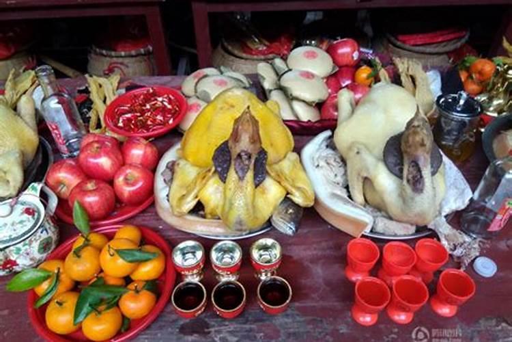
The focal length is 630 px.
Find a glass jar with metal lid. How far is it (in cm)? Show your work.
Pixel: (457, 125)
Edge pixels: (455, 161), (459, 91)
Size in pixels = √((459 - 455)² + (161 - 91)²) = 70 px
Actual size ≈ 13.7 cm
Depth = focal length × actual size / size in pixels = 630 × 13.7 / 70 = 123.3 cm
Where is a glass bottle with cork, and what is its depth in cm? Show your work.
Pixel: (60, 113)
Edge pixels: (43, 65), (75, 156)
Size in pixels = √((75 - 43)² + (156 - 65)²) = 96 px
Actual size ≈ 20.1 cm
Depth = focal length × actual size / size in pixels = 630 × 20.1 / 96 = 131.9 cm
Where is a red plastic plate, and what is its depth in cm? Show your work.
Pixel: (110, 219)
Edge pixels: (55, 214), (150, 204)
Size in pixels = √((150 - 55)² + (214 - 204)²) = 96 px
Actual size ≈ 18.6 cm
Depth = focal length × actual size / size in pixels = 630 × 18.6 / 96 = 122.1 cm
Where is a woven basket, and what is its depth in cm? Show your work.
Pixel: (430, 46)
Edge pixels: (391, 43), (467, 40)
Size in pixels = √((467 - 391)² + (43 - 40)²) = 76 px
Actual size ≈ 23.8 cm
Depth = focal length × actual size / size in pixels = 630 × 23.8 / 76 = 197.3 cm
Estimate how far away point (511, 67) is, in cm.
137.3
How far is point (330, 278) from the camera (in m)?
1.137
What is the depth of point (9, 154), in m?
1.225
